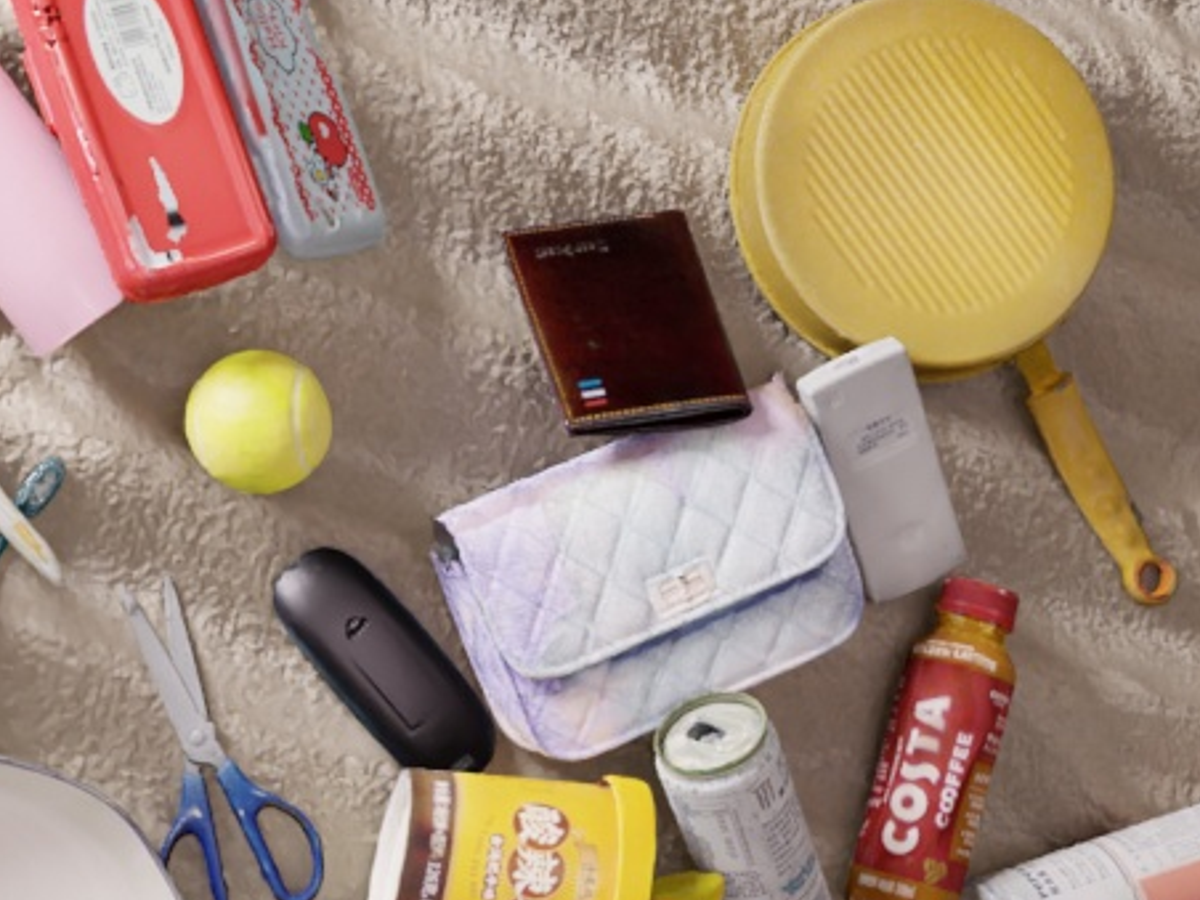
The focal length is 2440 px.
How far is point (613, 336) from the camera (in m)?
1.15
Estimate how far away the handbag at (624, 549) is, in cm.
116.9
